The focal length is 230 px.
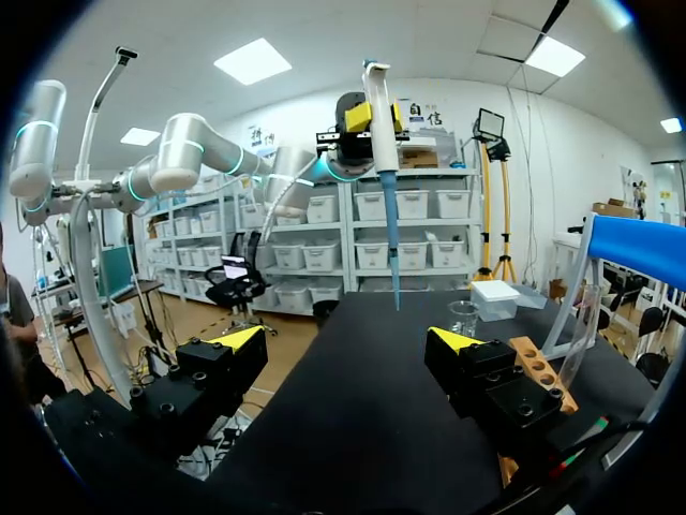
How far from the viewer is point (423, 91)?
1996mm

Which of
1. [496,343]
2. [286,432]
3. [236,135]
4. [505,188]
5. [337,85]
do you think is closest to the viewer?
[496,343]

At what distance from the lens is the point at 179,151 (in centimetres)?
36.1

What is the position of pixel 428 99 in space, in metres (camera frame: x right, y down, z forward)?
(0.902, -1.689, 2.004)

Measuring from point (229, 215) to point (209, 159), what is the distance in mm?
2093

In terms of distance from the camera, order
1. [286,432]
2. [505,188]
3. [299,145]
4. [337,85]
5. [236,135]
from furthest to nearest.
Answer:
[236,135] → [337,85] → [505,188] → [299,145] → [286,432]

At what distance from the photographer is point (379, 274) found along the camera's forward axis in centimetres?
192.6

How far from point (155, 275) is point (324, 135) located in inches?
169.30

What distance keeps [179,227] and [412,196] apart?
2.925 meters

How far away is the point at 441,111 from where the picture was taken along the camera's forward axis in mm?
1997

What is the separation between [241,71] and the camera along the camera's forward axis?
61.48 inches

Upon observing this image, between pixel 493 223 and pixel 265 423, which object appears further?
pixel 493 223

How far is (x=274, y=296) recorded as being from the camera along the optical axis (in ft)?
7.222

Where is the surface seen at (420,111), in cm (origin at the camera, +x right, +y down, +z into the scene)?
(80.3, -152.8, 205.3)

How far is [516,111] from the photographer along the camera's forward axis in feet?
5.684

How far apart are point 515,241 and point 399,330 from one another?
2303 millimetres

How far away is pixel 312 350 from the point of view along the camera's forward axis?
1.420 feet

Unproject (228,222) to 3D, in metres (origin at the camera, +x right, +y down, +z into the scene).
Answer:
(-1.345, -0.316, 2.309)

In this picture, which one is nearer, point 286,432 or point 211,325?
point 286,432

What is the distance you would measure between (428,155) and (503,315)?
1.824 metres

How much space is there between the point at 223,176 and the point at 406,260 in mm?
2084

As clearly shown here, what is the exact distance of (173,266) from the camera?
8.725 feet

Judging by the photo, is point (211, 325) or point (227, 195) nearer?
point (211, 325)
